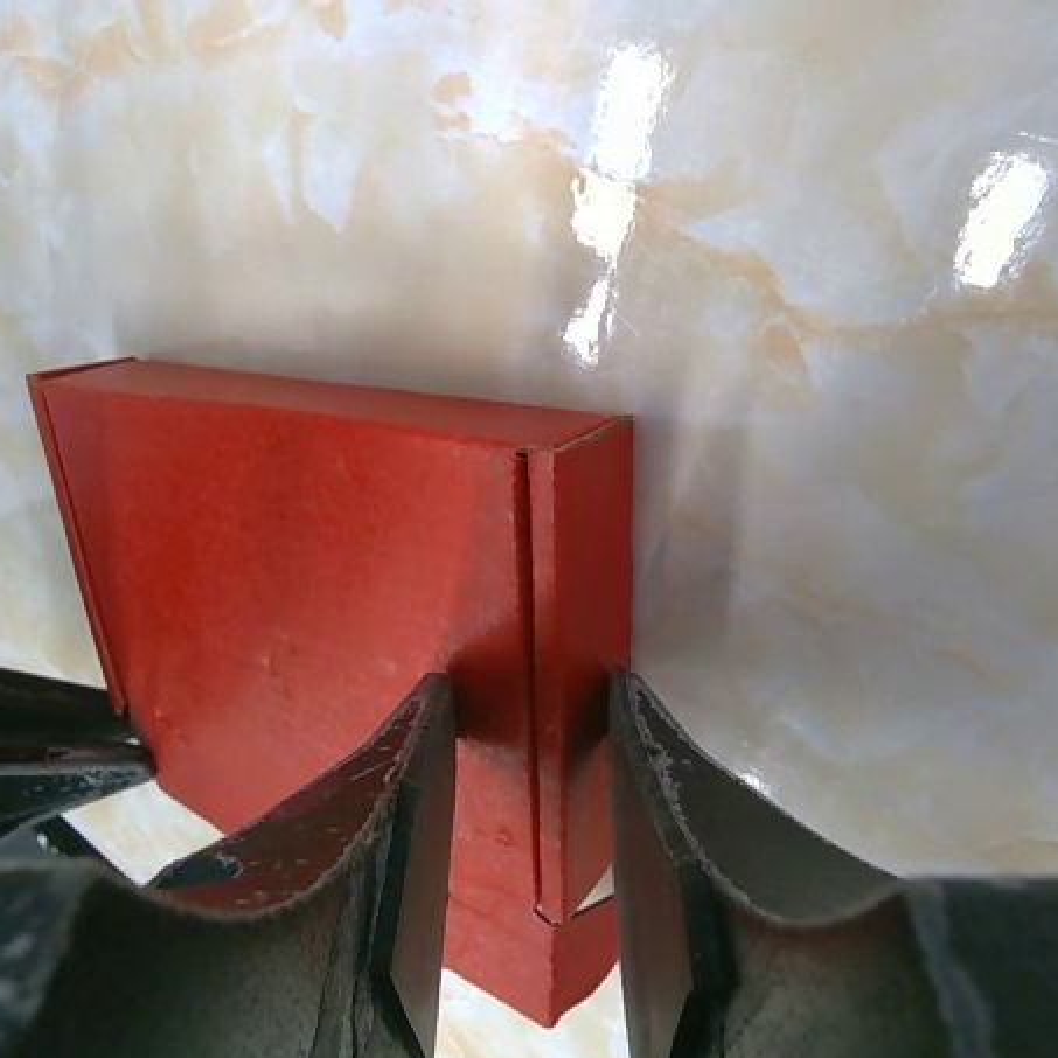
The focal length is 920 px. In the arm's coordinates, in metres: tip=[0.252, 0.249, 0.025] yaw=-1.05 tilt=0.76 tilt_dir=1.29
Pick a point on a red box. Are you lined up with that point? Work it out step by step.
Red box: at (297, 547)
Where the gripper would land if lowered vertically: (537, 692)
Gap right in the image ≈ -0.042 m
Gap up in the image ≈ 0.019 m
Image right, in the arm's axes = (cos(yaw), sin(yaw)) = (cos(-1.05), sin(-1.05)) = (0.498, -0.867)
Image up, in the arm's axes = (-sin(yaw), cos(yaw)) = (0.867, 0.498)
Move = gap right × image right + gap up × image up = -0.042 × (0.498, -0.867) + 0.019 × (0.867, 0.498) = (-0.004, 0.046) m
Goal = tip + move = (0.252, 0.249) + (-0.004, 0.046) = (0.248, 0.295) m
Distance to move = √((-0.004)² + 0.046²) = 0.046 m
Lined up (within 0.02 m)? 0.046 ≥ 0.02, so no
